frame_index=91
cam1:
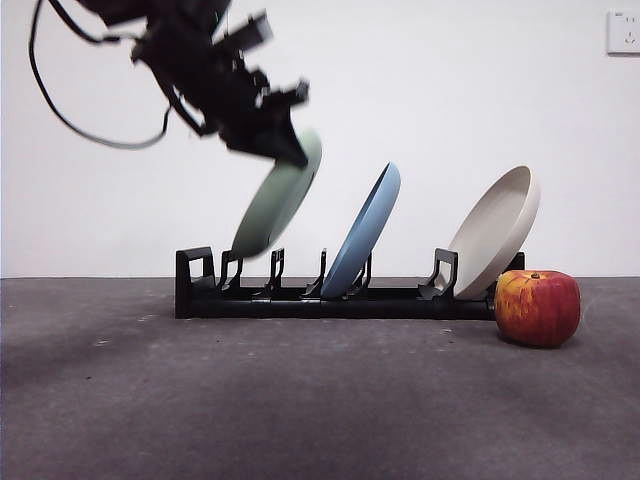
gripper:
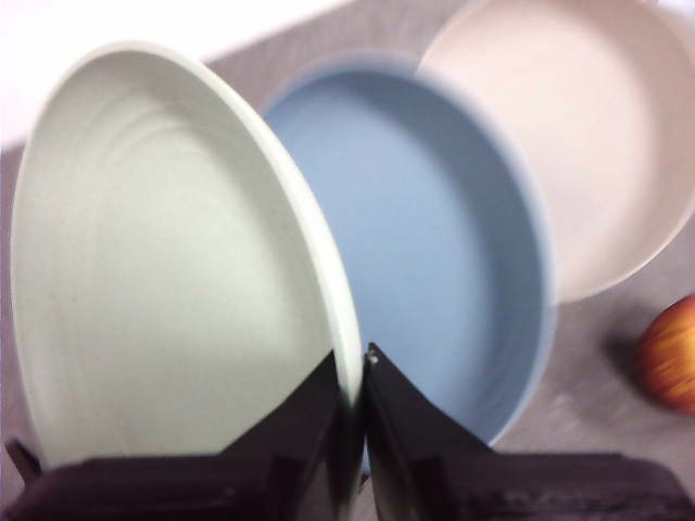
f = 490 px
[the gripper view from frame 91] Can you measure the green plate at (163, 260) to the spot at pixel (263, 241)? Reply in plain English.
It comes to 5 cm.
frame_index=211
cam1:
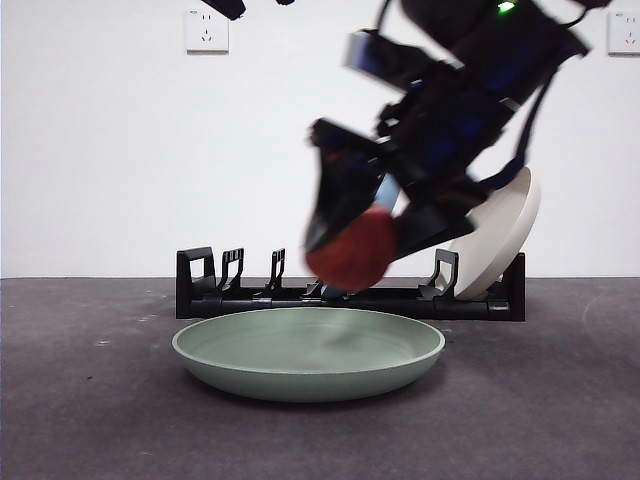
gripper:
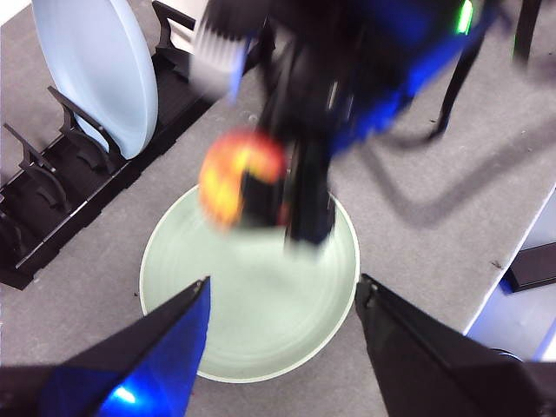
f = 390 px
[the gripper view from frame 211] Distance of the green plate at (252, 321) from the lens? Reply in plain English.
The green plate at (252, 321) sits about 35 cm away.
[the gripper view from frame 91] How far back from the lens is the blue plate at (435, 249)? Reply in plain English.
23 cm from the camera.
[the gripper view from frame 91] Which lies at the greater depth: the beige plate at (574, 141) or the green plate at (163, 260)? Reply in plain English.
That's the beige plate.
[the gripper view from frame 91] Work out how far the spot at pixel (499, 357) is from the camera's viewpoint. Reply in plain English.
It's 21 cm away.
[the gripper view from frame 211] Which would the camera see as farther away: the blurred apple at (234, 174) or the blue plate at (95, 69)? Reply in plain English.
The blue plate lies farther out.
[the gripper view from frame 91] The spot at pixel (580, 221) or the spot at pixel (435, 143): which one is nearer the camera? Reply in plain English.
The closer one is the spot at pixel (435, 143).
